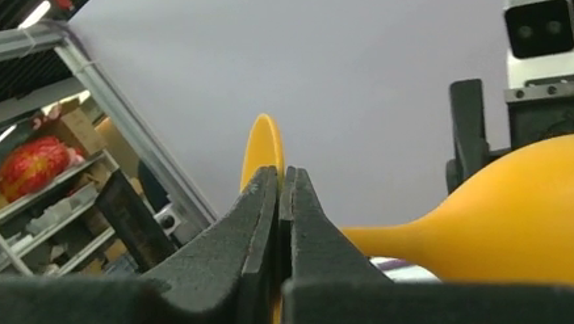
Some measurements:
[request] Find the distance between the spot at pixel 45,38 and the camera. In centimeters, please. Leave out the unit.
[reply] 84.4
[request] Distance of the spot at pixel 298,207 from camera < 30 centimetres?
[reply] Yes.
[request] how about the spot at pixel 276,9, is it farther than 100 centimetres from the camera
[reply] No.
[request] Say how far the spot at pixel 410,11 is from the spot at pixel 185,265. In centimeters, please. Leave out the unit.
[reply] 71.4
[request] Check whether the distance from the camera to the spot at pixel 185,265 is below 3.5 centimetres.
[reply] No.
